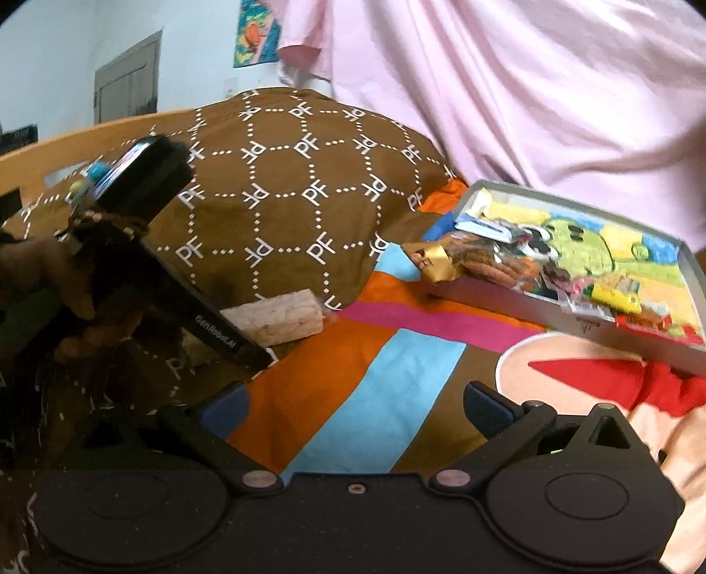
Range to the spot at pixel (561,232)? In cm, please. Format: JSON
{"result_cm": 37.9}
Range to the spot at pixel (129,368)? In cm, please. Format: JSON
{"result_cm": 22.5}
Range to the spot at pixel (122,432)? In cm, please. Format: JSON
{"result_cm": 6.2}
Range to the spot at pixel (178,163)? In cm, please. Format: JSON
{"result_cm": 14.7}
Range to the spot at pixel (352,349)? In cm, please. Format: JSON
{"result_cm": 28.2}
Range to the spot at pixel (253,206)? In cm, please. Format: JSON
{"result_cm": 35.5}
